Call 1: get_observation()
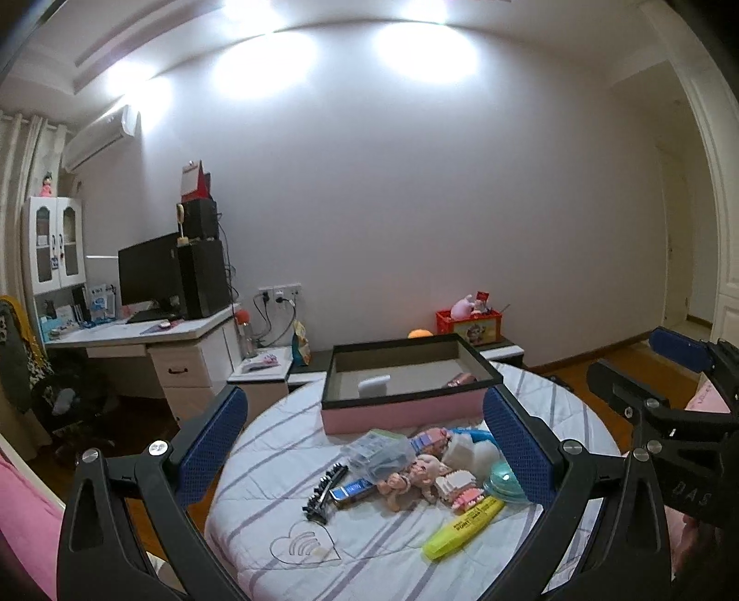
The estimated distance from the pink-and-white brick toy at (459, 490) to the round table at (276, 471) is 0.223 m.
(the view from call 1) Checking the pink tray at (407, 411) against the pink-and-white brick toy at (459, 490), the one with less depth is the pink-and-white brick toy.
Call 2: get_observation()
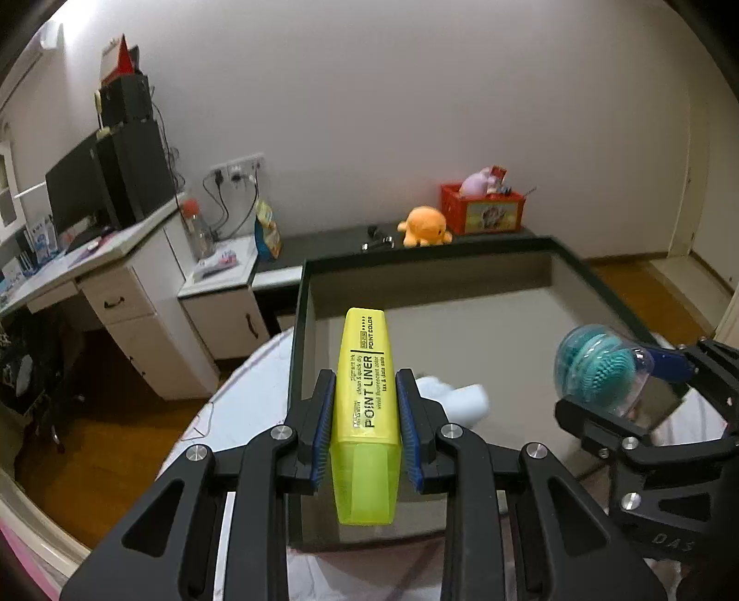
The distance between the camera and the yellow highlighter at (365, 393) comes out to 0.106 m.
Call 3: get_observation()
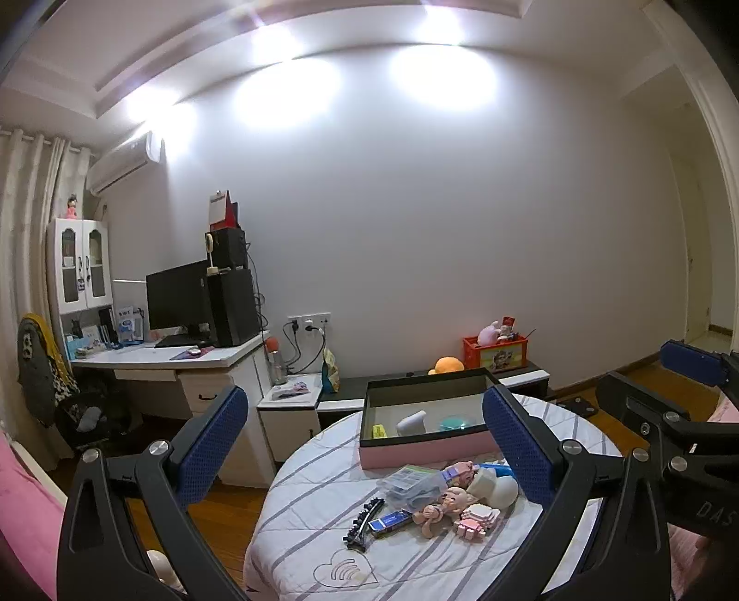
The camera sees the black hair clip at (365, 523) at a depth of 0.273 m.
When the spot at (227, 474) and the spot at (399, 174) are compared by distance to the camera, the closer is the spot at (227, 474).
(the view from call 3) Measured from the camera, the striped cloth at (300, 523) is 0.284 m away.
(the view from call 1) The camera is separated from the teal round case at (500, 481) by 0.226 m.
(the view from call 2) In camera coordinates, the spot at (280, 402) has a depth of 0.207 m.
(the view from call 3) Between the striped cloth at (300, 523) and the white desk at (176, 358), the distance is 1.159 m.
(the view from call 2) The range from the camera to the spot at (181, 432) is 0.899 m.
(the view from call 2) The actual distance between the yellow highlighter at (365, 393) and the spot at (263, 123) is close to 1.151 m.
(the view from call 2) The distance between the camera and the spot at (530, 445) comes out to 0.065 m.
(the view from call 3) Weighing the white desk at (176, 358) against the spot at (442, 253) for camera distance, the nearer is the white desk at (176, 358).
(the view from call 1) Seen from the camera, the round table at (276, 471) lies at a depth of 0.309 m.
